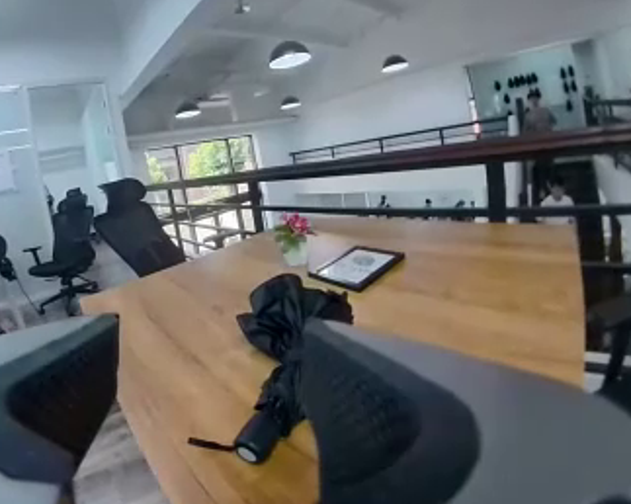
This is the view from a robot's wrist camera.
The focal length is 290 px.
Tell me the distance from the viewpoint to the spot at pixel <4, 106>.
Approximately 1.62 m.
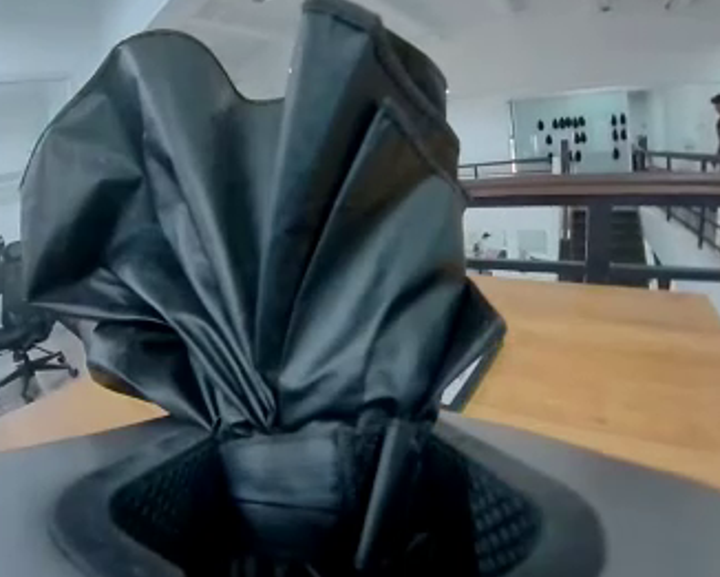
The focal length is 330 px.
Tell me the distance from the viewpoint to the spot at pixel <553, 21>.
Approximately 3.94 m.
